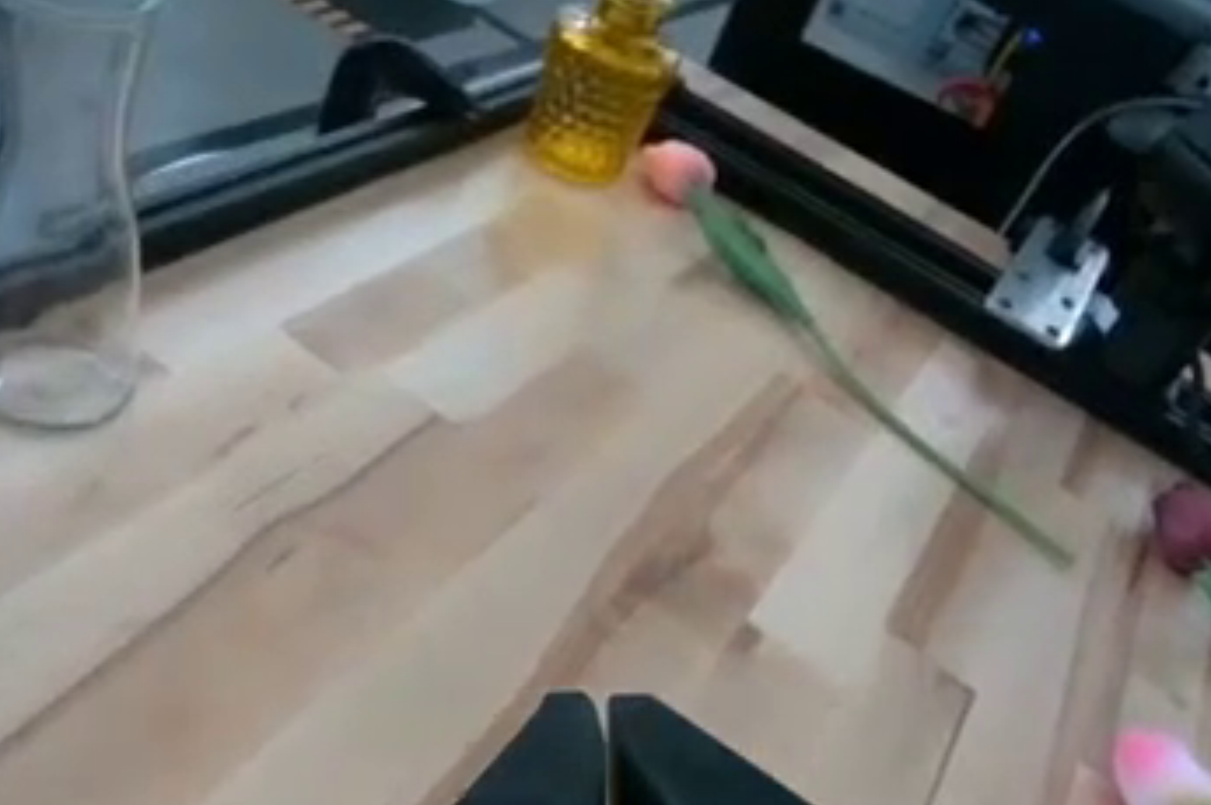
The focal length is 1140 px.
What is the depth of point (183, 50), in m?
2.456
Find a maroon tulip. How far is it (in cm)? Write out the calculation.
Location: (1198, 537)
Edges: (1175, 484), (1206, 566)
Size in the image = √((1206 - 1175)² + (566 - 484)²) = 88 px
Real size ≈ 4.3 cm
Depth = focal length × real size / size in the image = 1140 × 4.3 / 88 = 55.7 cm
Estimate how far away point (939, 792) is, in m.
0.392
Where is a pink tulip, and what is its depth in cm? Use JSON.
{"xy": [1174, 792], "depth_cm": 39.1}
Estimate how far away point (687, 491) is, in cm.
46.8
